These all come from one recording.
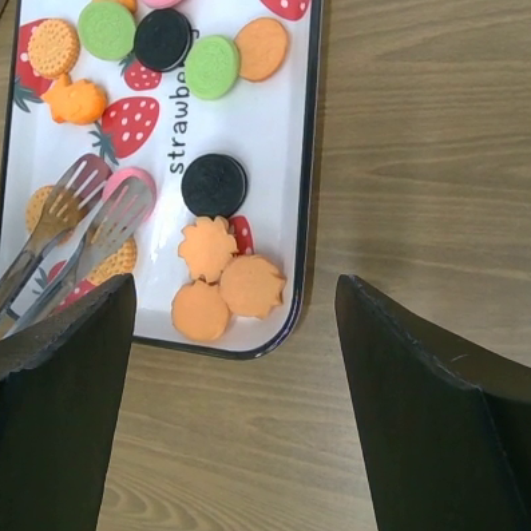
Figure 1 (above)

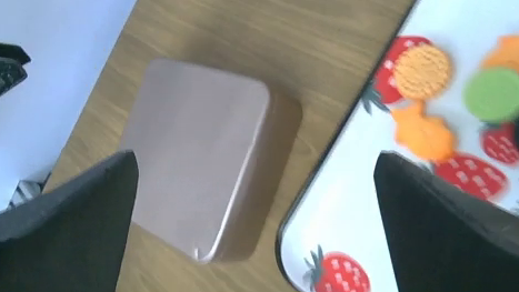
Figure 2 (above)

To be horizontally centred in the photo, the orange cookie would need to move left.
